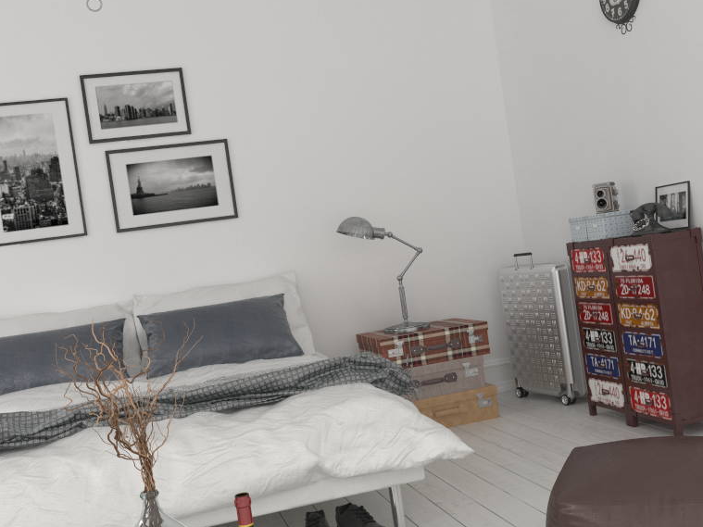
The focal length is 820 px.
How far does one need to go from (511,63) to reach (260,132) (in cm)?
169

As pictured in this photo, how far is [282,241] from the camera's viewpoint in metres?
5.10

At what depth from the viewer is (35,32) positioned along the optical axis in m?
4.77

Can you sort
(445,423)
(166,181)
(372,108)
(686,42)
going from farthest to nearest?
1. (372,108)
2. (166,181)
3. (445,423)
4. (686,42)

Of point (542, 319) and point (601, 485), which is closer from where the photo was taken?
point (601, 485)

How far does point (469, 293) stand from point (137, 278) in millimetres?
2114

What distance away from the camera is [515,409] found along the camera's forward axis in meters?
4.81

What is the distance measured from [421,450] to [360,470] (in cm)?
22

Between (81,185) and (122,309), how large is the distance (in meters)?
0.77

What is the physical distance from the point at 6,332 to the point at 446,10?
132 inches

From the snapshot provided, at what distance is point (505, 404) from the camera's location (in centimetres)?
501

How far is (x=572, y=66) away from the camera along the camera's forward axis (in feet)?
15.2

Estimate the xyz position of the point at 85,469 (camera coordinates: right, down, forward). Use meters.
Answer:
(-0.85, 0.66, 2.63)

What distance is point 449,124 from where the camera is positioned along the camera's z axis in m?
5.41

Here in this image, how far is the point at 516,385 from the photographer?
5157mm

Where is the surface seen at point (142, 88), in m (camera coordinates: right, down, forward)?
(-1.25, -1.04, 4.91)

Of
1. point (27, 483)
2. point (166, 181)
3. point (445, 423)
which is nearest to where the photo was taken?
point (27, 483)

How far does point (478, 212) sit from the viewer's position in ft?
17.8

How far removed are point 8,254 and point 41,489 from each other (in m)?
2.49

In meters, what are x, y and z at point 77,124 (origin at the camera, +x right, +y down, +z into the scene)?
(-1.60, -0.81, 4.82)

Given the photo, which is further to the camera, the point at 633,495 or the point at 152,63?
the point at 152,63

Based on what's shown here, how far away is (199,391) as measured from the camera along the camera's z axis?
10.3 feet

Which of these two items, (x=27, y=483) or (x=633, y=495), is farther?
(x=27, y=483)
